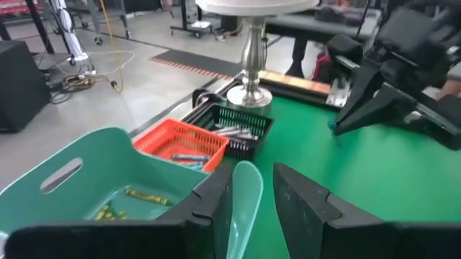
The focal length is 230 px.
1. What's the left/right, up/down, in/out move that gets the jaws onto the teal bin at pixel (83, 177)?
23.4 centimetres left, 12.8 centimetres down, 20.5 centimetres forward
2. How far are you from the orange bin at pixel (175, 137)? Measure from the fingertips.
42.1 centimetres
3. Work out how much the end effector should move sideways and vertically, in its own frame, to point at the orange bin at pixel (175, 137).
13.6 centimetres left, 13.1 centimetres down
